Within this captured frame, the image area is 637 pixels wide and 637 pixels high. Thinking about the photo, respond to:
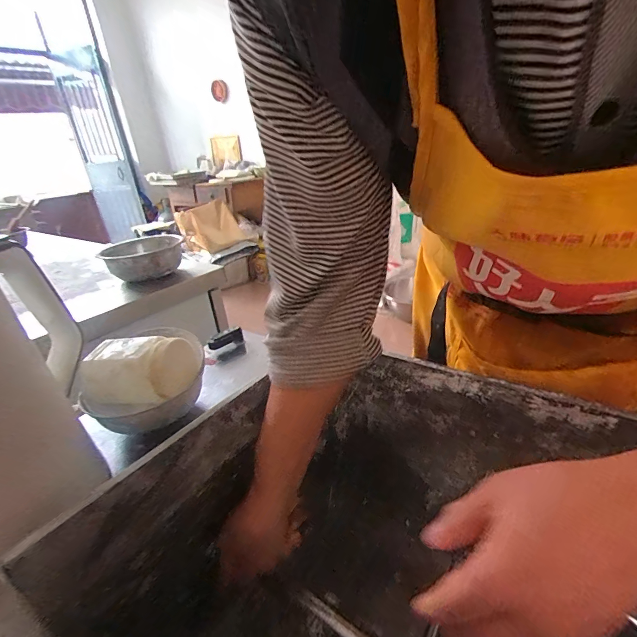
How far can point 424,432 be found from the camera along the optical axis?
0.451m

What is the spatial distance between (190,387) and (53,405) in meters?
0.177

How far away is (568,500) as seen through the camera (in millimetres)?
188

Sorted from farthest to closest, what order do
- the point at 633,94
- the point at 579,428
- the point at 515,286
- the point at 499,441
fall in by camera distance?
the point at 499,441, the point at 579,428, the point at 515,286, the point at 633,94

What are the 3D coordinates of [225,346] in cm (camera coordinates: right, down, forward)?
(-15.2, 4.6, 58.1)

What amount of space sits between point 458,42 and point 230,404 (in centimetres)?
35.3

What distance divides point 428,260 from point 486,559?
1.065 ft

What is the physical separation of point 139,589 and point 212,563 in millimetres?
83

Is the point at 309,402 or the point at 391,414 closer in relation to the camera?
the point at 309,402

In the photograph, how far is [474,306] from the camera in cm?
39.7

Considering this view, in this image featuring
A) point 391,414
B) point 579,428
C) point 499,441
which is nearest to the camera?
point 579,428

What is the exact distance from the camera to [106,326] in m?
0.735

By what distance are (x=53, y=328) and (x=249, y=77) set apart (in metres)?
0.331

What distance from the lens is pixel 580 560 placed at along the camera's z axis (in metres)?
0.170

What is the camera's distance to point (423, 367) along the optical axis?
41.4 centimetres

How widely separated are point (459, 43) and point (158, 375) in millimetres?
372

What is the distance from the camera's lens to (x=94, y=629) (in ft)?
1.000

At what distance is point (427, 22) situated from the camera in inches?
7.00

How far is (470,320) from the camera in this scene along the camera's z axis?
0.401 metres

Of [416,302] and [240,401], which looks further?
[416,302]

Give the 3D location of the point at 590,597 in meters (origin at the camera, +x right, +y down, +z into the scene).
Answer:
(0.128, 0.132, 0.168)

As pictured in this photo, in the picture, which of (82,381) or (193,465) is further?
(82,381)

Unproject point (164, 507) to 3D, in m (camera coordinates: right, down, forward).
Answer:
(-0.147, 0.180, 0.339)
